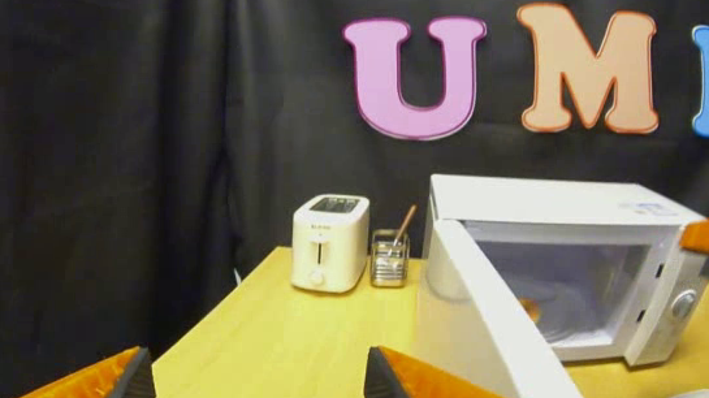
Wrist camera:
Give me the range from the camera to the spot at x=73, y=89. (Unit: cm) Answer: Close to 51.4 cm.
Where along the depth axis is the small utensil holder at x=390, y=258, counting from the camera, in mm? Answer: It's about 793 mm away.
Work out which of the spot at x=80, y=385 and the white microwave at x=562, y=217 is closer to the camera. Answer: That's the spot at x=80, y=385.
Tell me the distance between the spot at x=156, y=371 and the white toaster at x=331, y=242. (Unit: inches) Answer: About 14.7 in, straight-line.
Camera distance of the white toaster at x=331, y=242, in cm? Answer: It's roughly 71.6 cm from the lens.
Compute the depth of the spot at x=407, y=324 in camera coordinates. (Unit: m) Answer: It's roughly 0.660 m from the lens.
